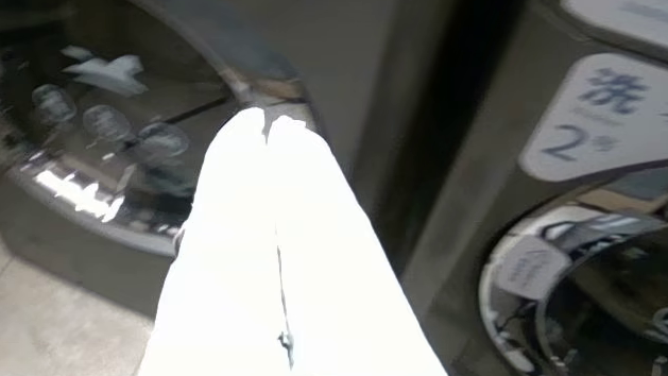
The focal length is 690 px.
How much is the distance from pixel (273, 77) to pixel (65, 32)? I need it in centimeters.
They're about 24.1 centimeters apart.

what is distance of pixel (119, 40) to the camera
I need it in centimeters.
Close to 69.5 centimeters.

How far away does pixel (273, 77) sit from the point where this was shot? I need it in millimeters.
Pixel (273, 77) sits about 664 millimeters away.

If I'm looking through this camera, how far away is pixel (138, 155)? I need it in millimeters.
Looks like 845 millimeters.

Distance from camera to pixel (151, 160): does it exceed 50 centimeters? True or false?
true

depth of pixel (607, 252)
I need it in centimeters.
71.8 centimeters.

